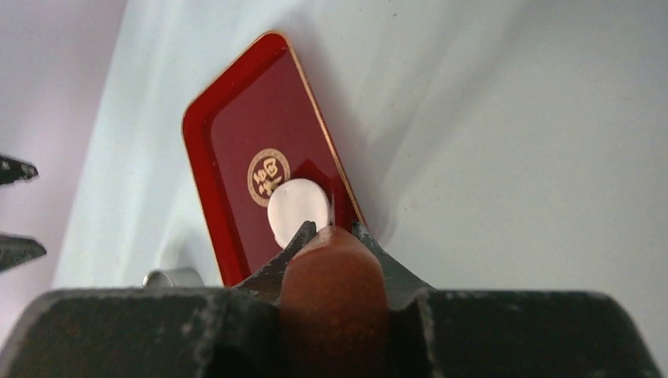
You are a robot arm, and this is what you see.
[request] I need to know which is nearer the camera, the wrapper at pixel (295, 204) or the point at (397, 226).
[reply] The point at (397, 226) is in front.
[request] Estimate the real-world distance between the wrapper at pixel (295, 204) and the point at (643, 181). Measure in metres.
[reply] 0.241 metres
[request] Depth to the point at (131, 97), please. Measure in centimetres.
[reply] Somewhere near 48.1 centimetres.
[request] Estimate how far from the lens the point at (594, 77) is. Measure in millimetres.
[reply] 201 millimetres or so.
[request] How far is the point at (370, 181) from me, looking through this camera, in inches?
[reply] Around 10.9 inches.
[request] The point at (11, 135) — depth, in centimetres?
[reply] Estimated at 51.7 centimetres.
